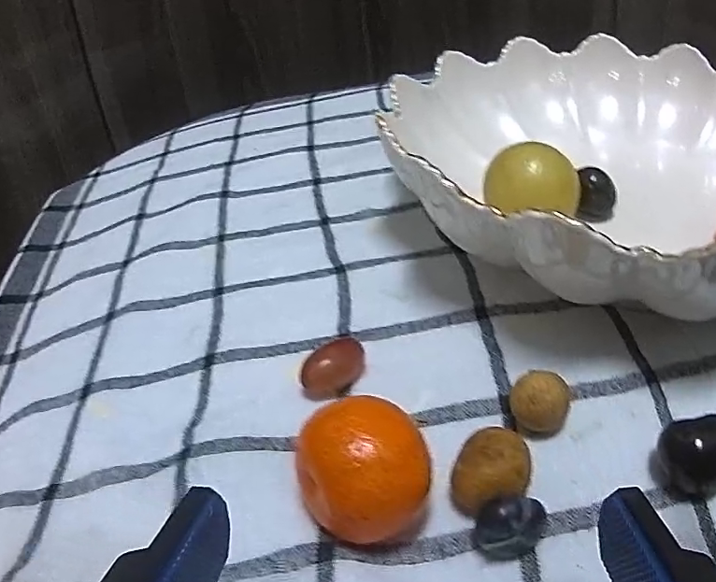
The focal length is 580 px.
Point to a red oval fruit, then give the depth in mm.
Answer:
[332,366], 221 mm

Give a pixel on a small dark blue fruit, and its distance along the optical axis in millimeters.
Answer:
(509, 525), 149 millimeters

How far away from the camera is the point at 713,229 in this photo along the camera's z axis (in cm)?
26.5

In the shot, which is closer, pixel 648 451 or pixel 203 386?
pixel 648 451

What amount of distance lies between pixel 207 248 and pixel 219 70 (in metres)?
0.42

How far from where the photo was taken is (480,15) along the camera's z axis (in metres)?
0.69

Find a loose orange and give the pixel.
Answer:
(362, 469)

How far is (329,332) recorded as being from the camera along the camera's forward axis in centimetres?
25.4

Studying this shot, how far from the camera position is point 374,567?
0.518ft

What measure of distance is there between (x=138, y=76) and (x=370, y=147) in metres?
0.34

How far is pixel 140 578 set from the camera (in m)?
0.08

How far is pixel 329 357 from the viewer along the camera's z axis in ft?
0.73

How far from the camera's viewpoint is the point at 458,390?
0.21 m

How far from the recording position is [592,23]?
1.962 feet

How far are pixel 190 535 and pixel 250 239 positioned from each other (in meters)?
0.24

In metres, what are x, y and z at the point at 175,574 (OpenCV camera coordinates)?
(-0.032, 0.046, 0.084)

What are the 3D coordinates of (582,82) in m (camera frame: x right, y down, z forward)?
(0.156, -0.152, 0.368)

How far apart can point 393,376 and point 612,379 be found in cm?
8.7

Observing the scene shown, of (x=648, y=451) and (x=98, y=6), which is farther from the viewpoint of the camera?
(x=98, y=6)

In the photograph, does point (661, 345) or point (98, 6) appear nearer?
point (661, 345)
